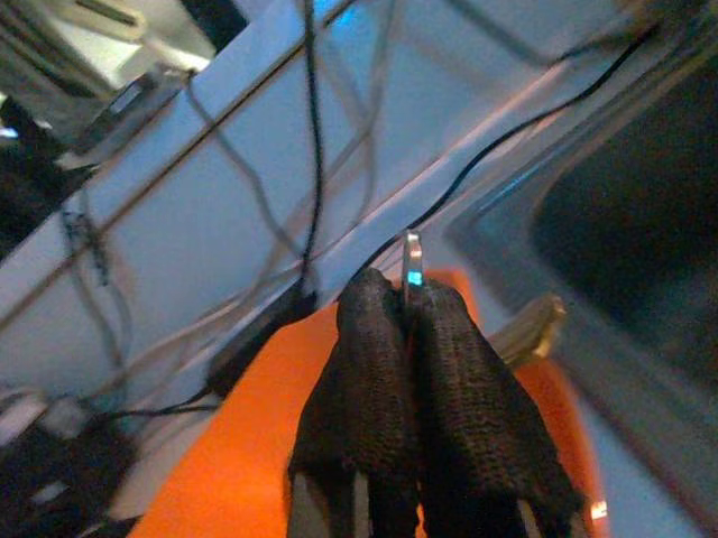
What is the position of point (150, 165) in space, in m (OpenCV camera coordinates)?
(-0.190, -0.095, 0.410)

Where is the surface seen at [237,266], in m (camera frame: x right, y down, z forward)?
(-0.125, -0.004, 0.461)

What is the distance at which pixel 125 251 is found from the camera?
44.7 cm

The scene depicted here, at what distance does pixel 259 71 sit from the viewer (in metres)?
0.384

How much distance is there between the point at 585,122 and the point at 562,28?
0.102 metres

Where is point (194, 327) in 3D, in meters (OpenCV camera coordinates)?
(-0.178, 0.062, 0.485)

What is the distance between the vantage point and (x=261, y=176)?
0.425 m

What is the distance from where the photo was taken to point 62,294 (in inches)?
18.26

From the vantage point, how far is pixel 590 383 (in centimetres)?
18.7

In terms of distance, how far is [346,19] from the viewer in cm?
38.6

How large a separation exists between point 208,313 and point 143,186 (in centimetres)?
14.4

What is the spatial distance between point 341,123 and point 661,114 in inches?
10.25

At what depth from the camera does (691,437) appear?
0.146 meters

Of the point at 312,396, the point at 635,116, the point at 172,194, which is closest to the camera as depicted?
the point at 312,396

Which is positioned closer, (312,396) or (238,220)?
(312,396)

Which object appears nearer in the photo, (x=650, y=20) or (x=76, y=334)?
(x=650, y=20)

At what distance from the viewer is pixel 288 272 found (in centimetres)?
47.2

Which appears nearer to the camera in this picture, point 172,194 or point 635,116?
point 635,116

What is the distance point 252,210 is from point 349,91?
0.469 ft

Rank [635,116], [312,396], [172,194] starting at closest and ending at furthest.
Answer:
1. [312,396]
2. [635,116]
3. [172,194]

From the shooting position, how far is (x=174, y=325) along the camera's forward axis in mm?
487

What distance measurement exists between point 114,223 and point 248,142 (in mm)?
159

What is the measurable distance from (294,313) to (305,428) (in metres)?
0.381
